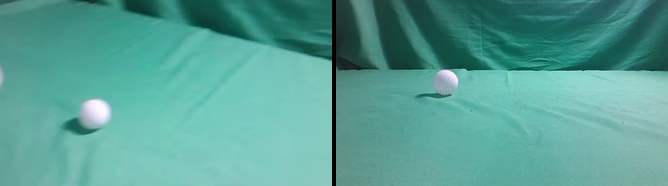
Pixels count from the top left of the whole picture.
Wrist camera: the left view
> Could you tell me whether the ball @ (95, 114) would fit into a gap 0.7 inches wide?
No
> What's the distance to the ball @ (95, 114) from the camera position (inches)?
19.7 inches
